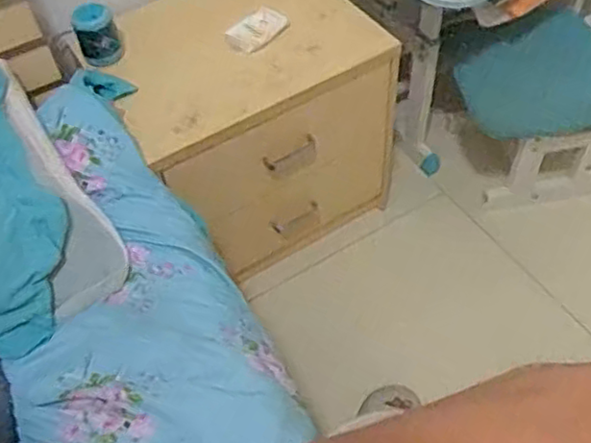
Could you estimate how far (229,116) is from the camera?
1019mm

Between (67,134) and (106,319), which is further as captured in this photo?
(67,134)

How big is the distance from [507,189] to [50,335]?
0.976 meters

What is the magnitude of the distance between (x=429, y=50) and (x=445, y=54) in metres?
0.038

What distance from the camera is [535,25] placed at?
1.248 meters

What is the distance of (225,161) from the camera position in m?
1.044

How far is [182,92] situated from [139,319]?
421mm

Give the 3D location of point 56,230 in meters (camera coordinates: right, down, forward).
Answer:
(-0.314, 0.011, 0.833)

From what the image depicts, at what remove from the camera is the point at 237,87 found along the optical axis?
105.3 centimetres

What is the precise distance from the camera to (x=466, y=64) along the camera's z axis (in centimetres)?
130.1

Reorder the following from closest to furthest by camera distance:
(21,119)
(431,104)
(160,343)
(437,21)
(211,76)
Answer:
(160,343) → (21,119) → (211,76) → (437,21) → (431,104)

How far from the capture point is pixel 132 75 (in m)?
1.080

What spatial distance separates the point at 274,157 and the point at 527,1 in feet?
1.840

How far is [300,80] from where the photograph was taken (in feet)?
3.450

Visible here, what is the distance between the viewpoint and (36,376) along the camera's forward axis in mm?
780

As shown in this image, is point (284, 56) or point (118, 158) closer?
point (118, 158)

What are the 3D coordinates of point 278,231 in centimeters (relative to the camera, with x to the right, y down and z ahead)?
(-3.4, 1.8, 123.6)

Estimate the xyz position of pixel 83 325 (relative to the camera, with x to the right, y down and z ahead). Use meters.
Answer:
(-0.269, 0.131, 0.810)

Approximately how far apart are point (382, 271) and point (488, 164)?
0.368 meters

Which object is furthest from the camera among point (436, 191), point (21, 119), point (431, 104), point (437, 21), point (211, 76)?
point (436, 191)

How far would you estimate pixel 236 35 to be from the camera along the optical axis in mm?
1109

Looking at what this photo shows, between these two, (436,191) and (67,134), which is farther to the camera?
(436,191)

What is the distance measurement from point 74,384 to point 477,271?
108.5 cm
